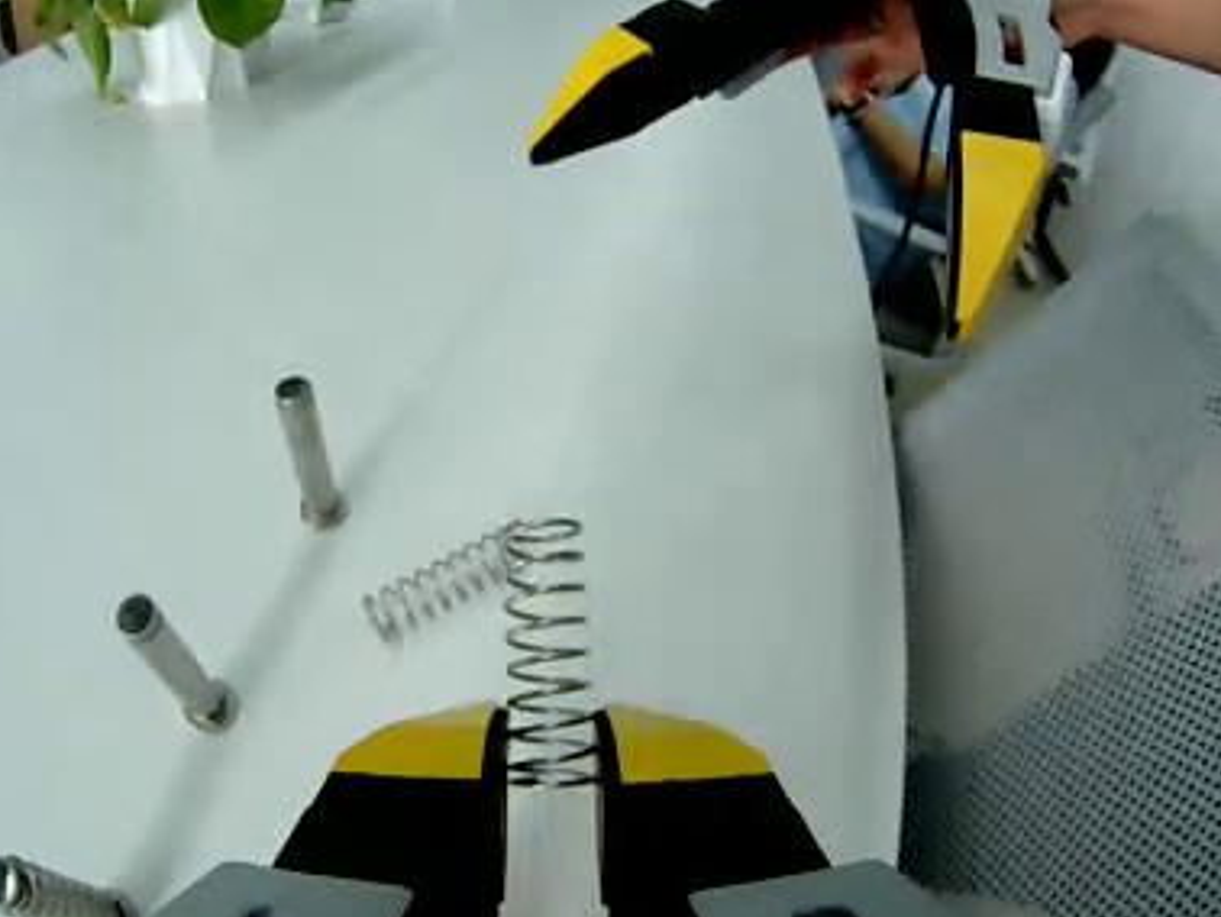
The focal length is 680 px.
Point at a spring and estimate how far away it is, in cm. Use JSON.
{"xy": [476, 566], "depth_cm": 22.0}
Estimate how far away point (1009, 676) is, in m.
0.18
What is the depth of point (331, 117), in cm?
48.9
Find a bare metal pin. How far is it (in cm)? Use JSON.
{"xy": [324, 508], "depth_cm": 22.3}
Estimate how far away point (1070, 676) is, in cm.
16.2
